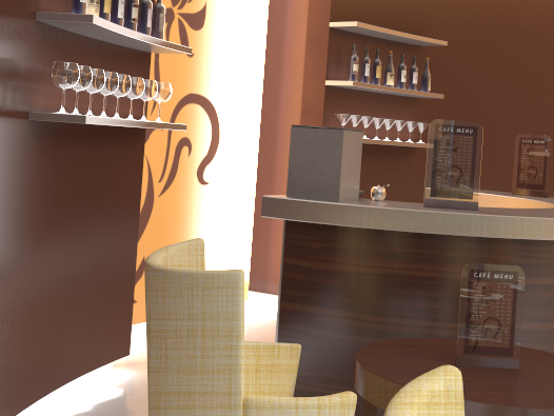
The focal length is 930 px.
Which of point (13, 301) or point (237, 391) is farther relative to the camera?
point (13, 301)

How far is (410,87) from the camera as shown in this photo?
7717mm

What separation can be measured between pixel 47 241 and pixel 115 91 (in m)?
0.78

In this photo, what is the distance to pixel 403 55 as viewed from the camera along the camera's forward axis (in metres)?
7.60

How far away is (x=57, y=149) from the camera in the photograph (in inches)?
167

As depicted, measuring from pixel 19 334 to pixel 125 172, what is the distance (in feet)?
4.20

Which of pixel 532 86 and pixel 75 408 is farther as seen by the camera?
pixel 532 86

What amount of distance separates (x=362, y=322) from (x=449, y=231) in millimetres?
566

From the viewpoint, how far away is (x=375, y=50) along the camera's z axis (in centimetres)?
754

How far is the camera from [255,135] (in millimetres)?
7724

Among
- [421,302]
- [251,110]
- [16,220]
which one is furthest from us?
[251,110]

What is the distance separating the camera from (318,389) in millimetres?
4337

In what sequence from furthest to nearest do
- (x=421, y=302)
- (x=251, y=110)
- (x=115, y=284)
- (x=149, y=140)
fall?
(x=251, y=110) → (x=149, y=140) → (x=115, y=284) → (x=421, y=302)

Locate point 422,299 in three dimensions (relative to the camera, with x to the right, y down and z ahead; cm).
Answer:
(65, 40, 424)

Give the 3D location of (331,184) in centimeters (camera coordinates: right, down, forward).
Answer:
(25, -11, 433)

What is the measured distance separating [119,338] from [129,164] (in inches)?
37.5

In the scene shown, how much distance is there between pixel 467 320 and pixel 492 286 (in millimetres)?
137

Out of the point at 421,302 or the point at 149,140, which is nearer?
the point at 421,302

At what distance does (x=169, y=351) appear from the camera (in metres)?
2.65

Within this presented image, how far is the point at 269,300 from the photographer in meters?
7.94

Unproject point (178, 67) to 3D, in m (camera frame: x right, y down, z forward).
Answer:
(-0.71, -1.02, 6.70)

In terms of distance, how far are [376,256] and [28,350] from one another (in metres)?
1.59

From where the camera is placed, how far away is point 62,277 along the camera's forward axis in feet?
14.6
